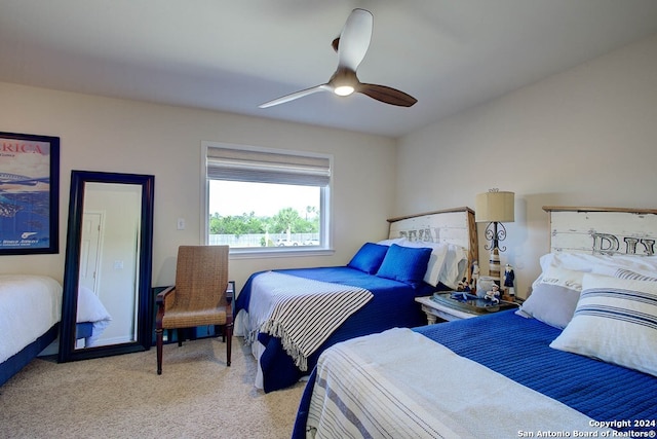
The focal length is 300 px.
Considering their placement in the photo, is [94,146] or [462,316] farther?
[94,146]

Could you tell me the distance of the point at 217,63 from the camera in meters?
2.28

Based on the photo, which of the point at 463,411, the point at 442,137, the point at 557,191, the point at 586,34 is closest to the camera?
the point at 463,411

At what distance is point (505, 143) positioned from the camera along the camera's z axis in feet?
9.08

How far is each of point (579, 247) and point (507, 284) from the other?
1.99 feet

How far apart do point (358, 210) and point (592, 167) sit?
94.8 inches

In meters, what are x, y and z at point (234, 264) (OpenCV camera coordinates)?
(-1.06, 0.51, 3.37)

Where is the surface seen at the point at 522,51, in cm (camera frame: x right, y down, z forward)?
(136, -117, 210)

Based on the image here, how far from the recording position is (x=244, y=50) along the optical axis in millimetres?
2127

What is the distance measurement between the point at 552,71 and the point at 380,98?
1477 mm

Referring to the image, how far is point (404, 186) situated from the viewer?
409 cm

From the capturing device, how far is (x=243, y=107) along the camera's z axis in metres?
3.17

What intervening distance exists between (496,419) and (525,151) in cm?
245

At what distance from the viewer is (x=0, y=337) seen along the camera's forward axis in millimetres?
1869

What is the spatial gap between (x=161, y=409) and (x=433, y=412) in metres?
1.84

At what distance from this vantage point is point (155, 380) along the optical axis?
2268 mm

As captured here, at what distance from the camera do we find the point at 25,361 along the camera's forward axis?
221cm

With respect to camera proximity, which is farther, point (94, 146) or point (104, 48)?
point (94, 146)

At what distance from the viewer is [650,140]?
1914mm

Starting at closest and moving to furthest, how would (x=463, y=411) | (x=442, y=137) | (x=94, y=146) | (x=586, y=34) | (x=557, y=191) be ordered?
(x=463, y=411) → (x=586, y=34) → (x=557, y=191) → (x=94, y=146) → (x=442, y=137)

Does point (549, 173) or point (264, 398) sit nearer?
point (264, 398)

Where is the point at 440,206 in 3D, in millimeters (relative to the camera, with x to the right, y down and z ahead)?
(1303, -155, 3465)

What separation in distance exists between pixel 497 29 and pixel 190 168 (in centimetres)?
295
